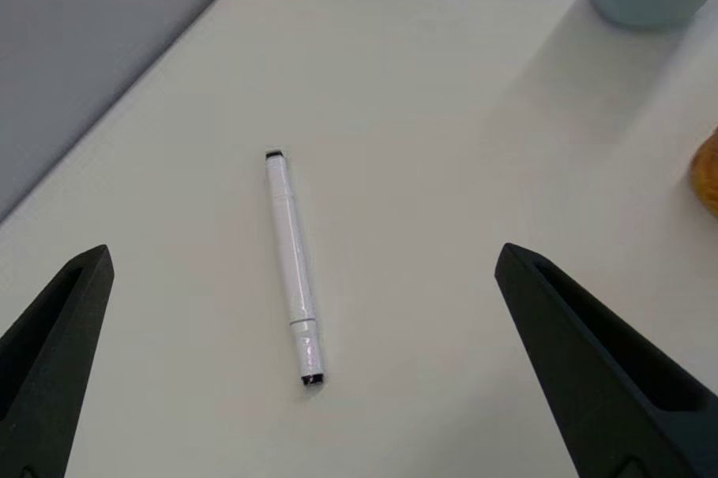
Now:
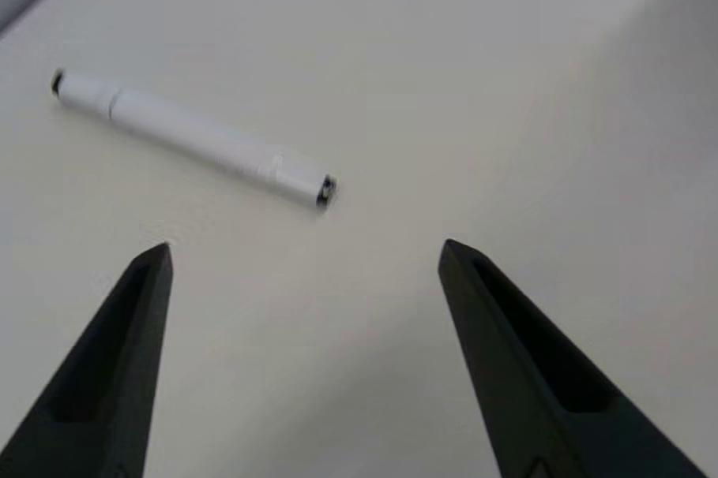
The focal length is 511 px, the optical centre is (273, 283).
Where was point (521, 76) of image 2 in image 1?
[448, 122]
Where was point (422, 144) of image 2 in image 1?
[382, 180]
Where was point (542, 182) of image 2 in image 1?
[476, 193]
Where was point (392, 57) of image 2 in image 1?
[352, 124]
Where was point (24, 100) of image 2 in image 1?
[89, 194]
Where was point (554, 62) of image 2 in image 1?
[470, 109]
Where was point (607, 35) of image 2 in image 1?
[505, 85]
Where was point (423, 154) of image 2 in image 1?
[384, 187]
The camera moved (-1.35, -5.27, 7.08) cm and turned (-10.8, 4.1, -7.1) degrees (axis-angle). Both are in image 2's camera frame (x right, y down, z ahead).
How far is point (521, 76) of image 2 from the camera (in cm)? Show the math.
Same point in image 1: (448, 122)
Lens distortion: small
Without the rotation = (448, 122) rotated by (10.8, -4.1, 7.1) degrees = (445, 37)
Disparity in x = 445 − 521 = -76 px
Pixels from centre = 445 − 273 = 172 px
Depth = (focal length × move right − pixels from centre × move ahead) ÷ disparity = (511 × (-1.35) − 172 × 7.08) ÷ (-76) = (-689.85 − 1217.76) ÷ (-76) = -1907.61 ÷ (-76) = 25.1 cm
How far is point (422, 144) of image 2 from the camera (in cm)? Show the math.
Same point in image 1: (382, 180)
Lens distortion: small
Without the rotation = (382, 180) rotated by (10.8, -4.1, 7.1) degrees = (368, 90)
Disparity in x = 368 − 422 = -54 px
Pixels from centre = 368 − 273 = 95 px
Depth = (focal length × move right − pixels from centre × move ahead) ÷ disparity = (511 × (-1.35) − 95 × 7.08) ÷ (-54) = (-689.85 − 672.6) ÷ (-54) = -1362.45 ÷ (-54) = 25.2 cm
